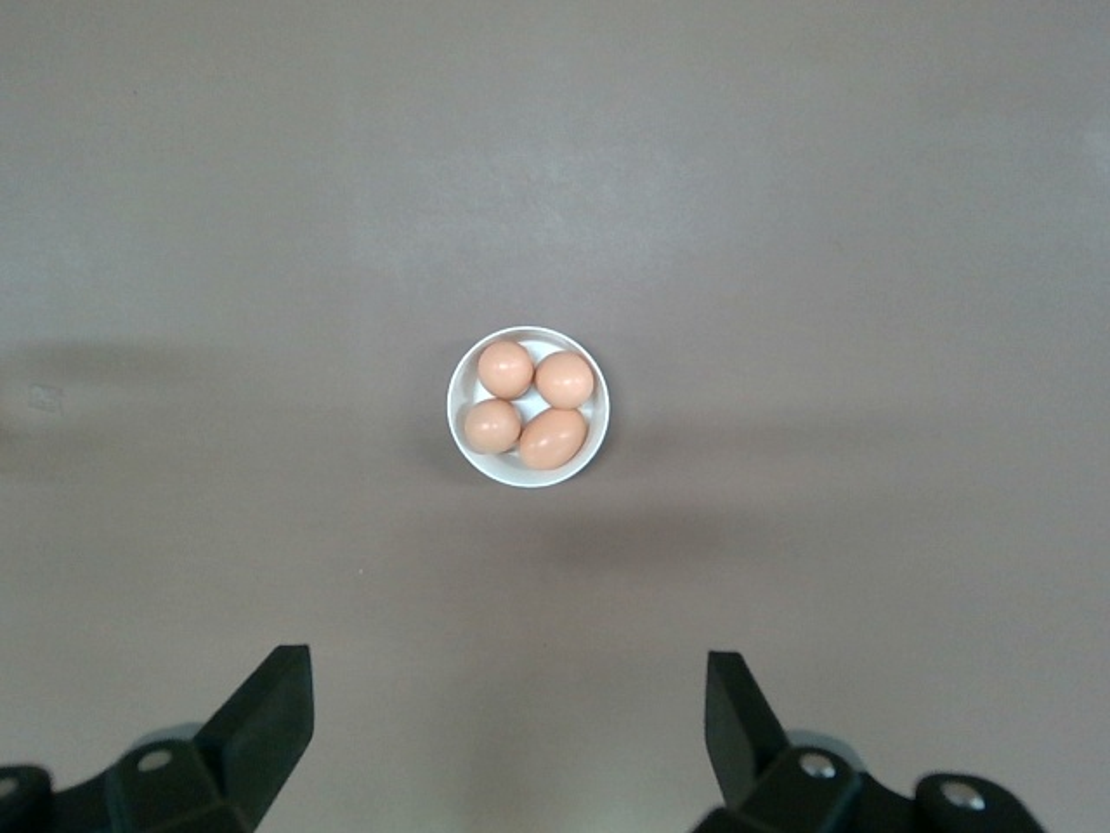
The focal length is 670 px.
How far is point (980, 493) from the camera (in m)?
0.524
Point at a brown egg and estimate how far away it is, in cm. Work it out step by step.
Position in the image: (552, 438)
Edges: (526, 463), (578, 412)
Size in pixels = sqrt((578 - 526)^2 + (463 - 412)^2) = 73 px
Physical size ≈ 5.4 cm
Distance = focal length * physical size / size in pixels = 670 * 5.4 / 73 = 49.6 cm
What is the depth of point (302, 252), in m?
0.529
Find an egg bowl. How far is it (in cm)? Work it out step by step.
Position in the image: (541, 342)
Edges: (448, 406), (609, 406)
Size in pixels = 609 - 448 = 161 px
Physical size ≈ 12.0 cm
Distance = focal length * physical size / size in pixels = 670 * 12.0 / 161 = 49.9 cm
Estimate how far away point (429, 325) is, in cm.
53.2
